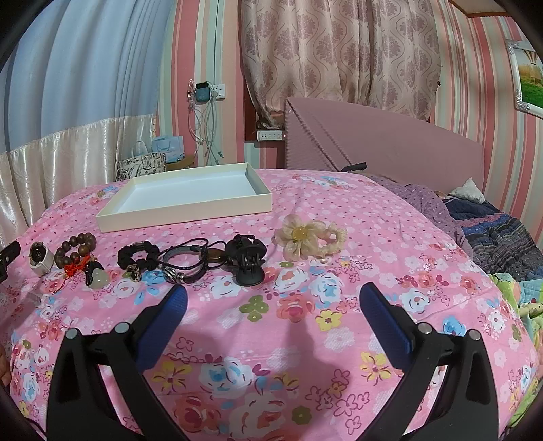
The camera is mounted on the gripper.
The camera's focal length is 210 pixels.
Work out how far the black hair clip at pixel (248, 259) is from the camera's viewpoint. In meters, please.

It's roughly 0.217 meters from the lens.

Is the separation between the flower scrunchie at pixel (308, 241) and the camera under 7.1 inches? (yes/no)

No

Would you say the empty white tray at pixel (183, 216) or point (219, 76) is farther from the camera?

I think point (219, 76).

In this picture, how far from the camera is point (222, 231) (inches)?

About 12.1 inches.

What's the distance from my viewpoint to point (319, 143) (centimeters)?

I'd say 105.8 centimeters.

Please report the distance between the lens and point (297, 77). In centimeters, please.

Its depth is about 95.2 centimeters.

